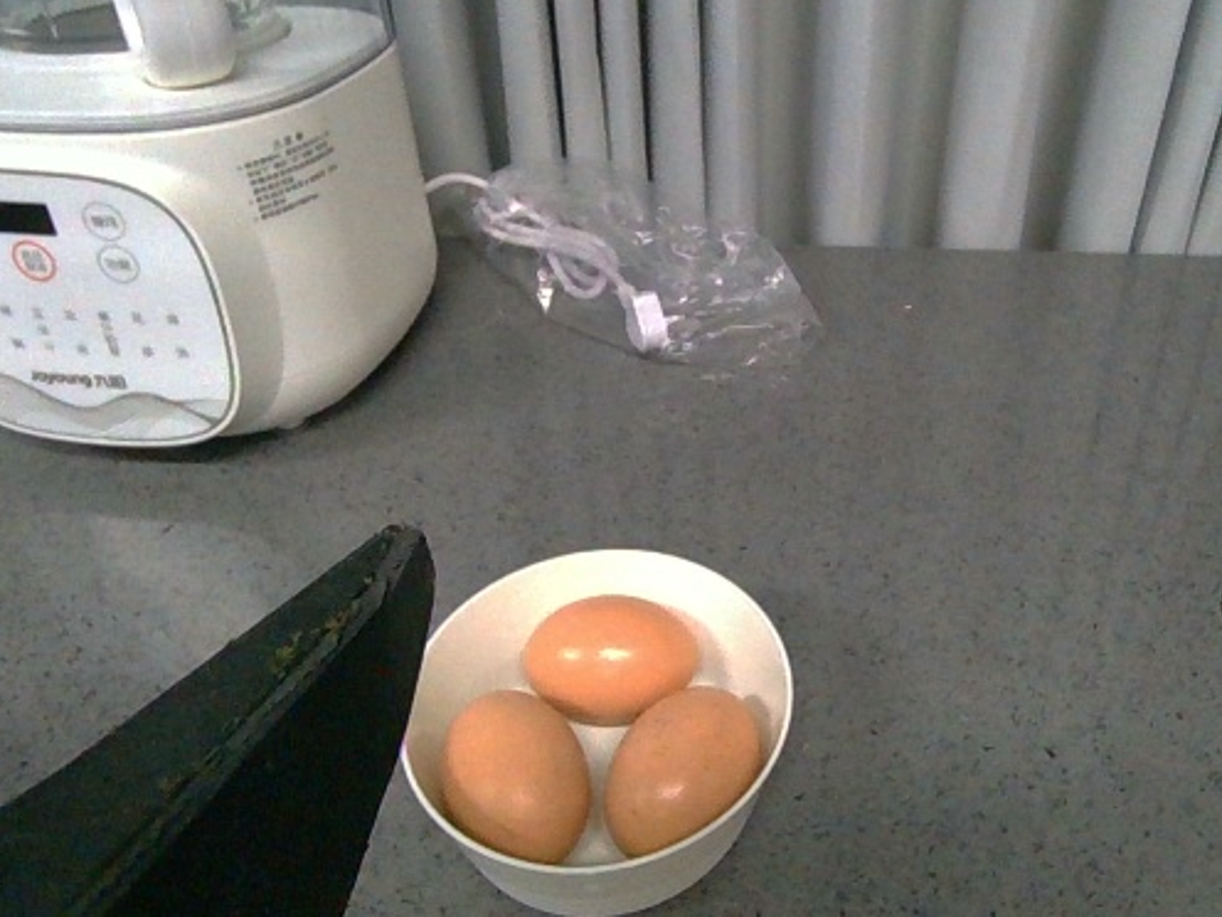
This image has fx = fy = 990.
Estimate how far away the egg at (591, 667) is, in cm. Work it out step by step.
Actual span ≈ 4.9 cm
Edge pixels: (545, 698), (673, 614)
Apparent span = √((673 - 545)² + (698 - 614)²) = 153 px
Depth = focal length · actual span / apparent span = 990 · 4.9 / 153 = 31.7 cm
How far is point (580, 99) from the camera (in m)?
0.635
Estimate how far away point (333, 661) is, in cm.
8.0
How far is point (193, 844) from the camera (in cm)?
6.5
